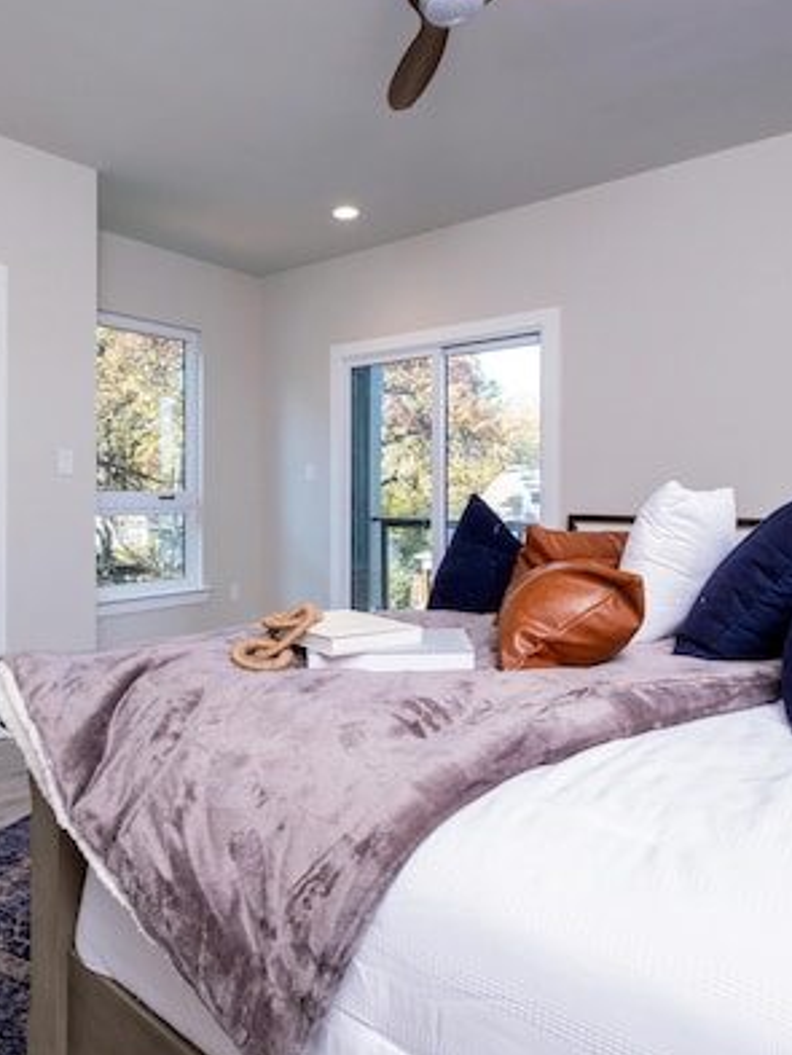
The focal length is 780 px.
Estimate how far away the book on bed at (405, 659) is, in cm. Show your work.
Edge pixels: (307, 652), (474, 651)
Actual size ≈ 30.6 cm
Size in pixels = √((474 - 307)² + (652 - 651)²) = 167 px
Distance = focal length × actual size / size in pixels = 780 × 30.6 / 167 = 142.9 cm
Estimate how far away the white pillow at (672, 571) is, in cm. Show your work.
Edge pixels: (734, 490), (633, 639)
Actual size ≈ 43.5 cm
Size in pixels = √((734 - 633)² + (639 - 490)²) = 180 px
Distance = focal length × actual size / size in pixels = 780 × 43.5 / 180 = 188.5 cm
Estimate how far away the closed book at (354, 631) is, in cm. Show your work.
Edge pixels: (301, 643), (420, 626)
Actual size ≈ 22.4 cm
Size in pixels = √((420 - 301)² + (643 - 626)²) = 120 px
Distance = focal length × actual size / size in pixels = 780 × 22.4 / 120 = 145.6 cm
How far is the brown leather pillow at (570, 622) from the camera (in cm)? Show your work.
Edge pixels: (497, 616), (644, 616)
Actual size ≈ 27.6 cm
Size in pixels = 644 - 497 = 147 px
Distance = focal length × actual size / size in pixels = 780 × 27.6 / 147 = 146.4 cm
